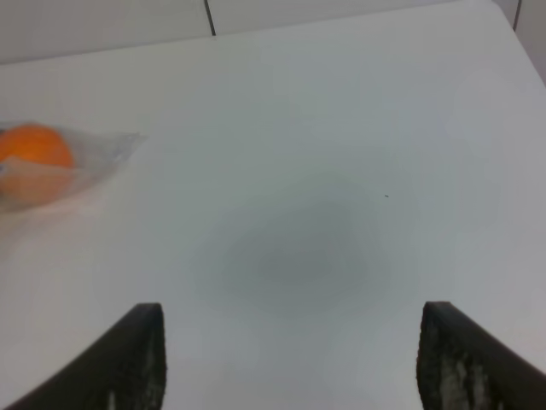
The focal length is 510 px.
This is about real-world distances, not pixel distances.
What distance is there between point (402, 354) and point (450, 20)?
1.402ft

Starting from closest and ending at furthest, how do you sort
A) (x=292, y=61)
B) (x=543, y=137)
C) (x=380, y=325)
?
(x=380, y=325), (x=543, y=137), (x=292, y=61)

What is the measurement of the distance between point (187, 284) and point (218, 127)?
19.4 cm

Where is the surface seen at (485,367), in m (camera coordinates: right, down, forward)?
(0.042, 0.031, 0.102)

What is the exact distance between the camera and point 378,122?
1.698 ft

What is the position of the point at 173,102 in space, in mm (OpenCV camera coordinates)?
(-110, -119, 584)

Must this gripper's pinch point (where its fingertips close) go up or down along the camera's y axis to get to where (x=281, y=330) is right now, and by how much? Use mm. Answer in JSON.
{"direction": "down", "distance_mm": 61}

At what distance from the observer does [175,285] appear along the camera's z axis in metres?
0.423

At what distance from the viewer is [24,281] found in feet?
1.469

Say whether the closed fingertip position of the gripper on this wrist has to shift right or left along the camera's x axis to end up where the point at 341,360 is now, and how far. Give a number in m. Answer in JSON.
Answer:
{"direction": "right", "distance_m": 0.045}

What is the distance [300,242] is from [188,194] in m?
0.124

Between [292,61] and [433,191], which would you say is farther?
[292,61]

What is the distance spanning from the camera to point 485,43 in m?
0.577

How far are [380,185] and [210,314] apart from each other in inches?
7.44

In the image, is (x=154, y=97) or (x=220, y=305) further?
(x=154, y=97)

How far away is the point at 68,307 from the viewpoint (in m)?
0.424

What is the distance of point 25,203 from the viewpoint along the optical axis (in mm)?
507

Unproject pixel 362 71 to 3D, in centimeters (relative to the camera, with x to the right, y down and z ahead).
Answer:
(10.1, -15.2, 57.4)

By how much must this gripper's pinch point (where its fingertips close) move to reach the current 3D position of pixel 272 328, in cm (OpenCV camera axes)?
(-0.4, 5.9, 26.6)

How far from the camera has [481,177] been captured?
0.454 metres

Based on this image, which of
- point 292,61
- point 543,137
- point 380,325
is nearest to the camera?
point 380,325

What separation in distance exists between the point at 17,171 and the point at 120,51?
0.250 metres

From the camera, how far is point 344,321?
0.382m

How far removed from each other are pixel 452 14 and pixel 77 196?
47.7cm

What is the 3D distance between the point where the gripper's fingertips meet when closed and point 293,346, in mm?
264

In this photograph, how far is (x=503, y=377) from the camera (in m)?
0.100

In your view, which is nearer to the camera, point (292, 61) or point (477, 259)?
point (477, 259)
